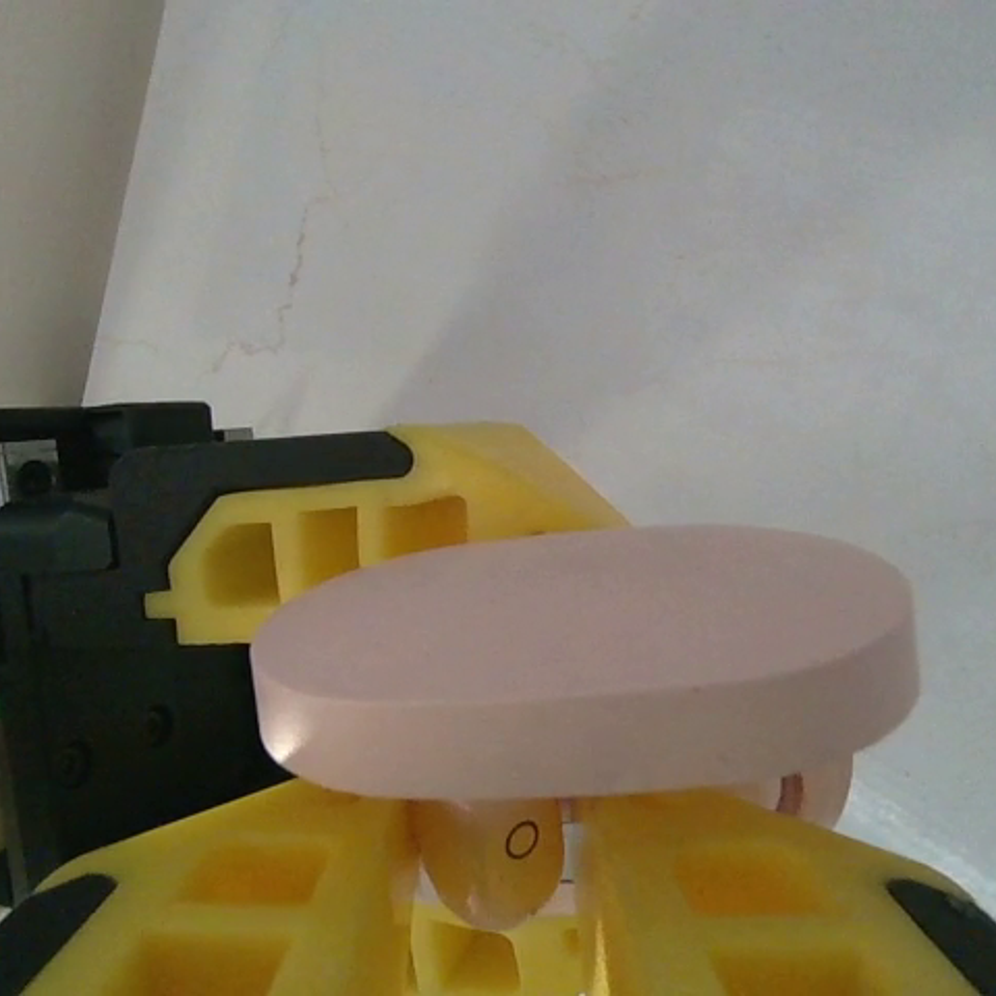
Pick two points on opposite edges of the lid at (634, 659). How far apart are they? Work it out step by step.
Physical span: about 5.8 cm
Opposite edges: (255, 688), (915, 639)
Span in pixels = sqrt((915 - 255)^2 + (688 - 639)^2) = 662 px
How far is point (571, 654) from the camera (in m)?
0.067
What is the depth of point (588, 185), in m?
0.355
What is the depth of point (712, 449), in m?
0.327
